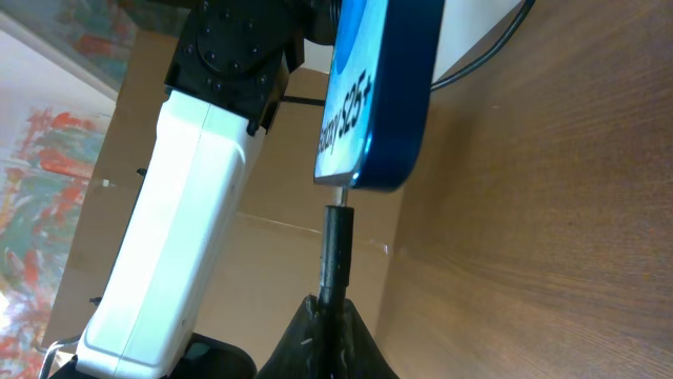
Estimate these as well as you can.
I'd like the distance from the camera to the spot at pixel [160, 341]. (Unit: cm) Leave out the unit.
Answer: 20.9
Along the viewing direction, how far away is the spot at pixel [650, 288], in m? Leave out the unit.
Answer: 0.246
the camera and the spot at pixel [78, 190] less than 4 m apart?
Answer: yes
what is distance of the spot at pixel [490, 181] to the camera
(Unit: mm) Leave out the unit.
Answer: 489
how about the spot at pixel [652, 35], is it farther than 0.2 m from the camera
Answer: yes
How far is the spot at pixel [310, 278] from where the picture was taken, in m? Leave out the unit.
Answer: 0.828
